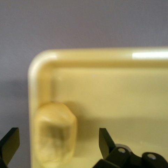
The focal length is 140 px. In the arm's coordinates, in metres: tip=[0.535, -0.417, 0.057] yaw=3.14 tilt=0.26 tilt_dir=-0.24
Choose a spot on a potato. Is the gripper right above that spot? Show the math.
Potato: at (55, 134)
Spot straight below the gripper: (65, 129)
Offset right in the picture ≈ -0.013 m
Offset up in the picture ≈ -0.007 m
Picture right, in the arm's axes = (cos(yaw), sin(yaw)) = (cos(3.14), sin(3.14)) = (-1.000, 0.002)
Picture up, in the arm's axes = (-sin(yaw), cos(yaw)) = (-0.002, -1.000)
Move = offset right × picture right + offset up × picture up = -0.013 × (-1.000, 0.002) + (-0.007) × (-0.002, -1.000) = (0.013, 0.007) m
New position = tip + move = (0.535, -0.417) + (0.013, 0.007) = (0.548, -0.410) m
Distance to move = √(0.013² + 0.007²) = 0.015 m
Lined up (within 0.02 m)? 0.015 < 0.02, so yes
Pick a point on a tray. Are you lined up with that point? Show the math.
Tray: at (112, 94)
Spot straight below the gripper: (65, 129)
Offset right in the picture ≈ 0.066 m
Offset up in the picture ≈ 0.045 m
Picture right, in the arm's axes = (cos(yaw), sin(yaw)) = (cos(3.14), sin(3.14)) = (-1.000, 0.002)
Picture up, in the arm's axes = (-sin(yaw), cos(yaw)) = (-0.002, -1.000)
Move = offset right × picture right + offset up × picture up = 0.066 × (-1.000, 0.002) + 0.045 × (-0.002, -1.000) = (-0.066, -0.045) m
New position = tip + move = (0.535, -0.417) + (-0.066, -0.045) = (0.469, -0.462) m
Distance to move = √((-0.066)² + (-0.045)²) = 0.080 m
Lined up (within 0.02 m)? 0.080 ≥ 0.02, so no
